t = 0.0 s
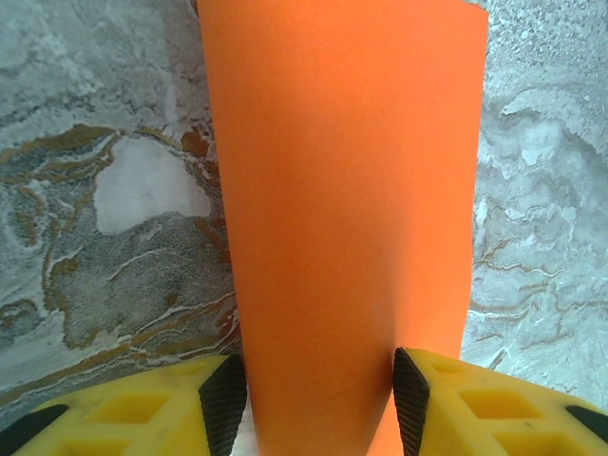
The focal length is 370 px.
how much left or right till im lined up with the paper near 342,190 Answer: Right: 0.6 centimetres
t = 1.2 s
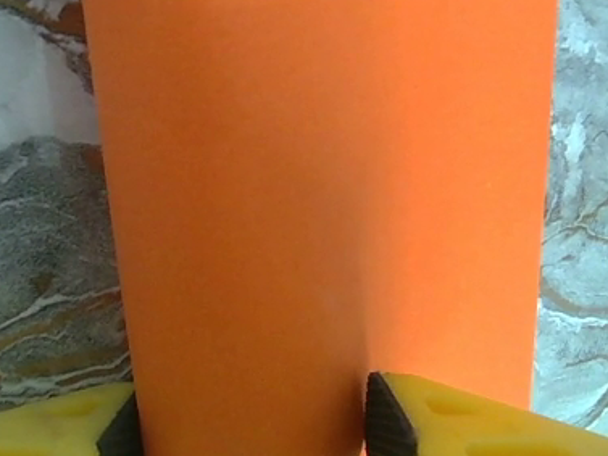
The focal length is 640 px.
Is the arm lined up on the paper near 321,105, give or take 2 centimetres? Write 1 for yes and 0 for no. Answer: 0
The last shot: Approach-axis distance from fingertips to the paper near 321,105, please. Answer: 0.5 centimetres
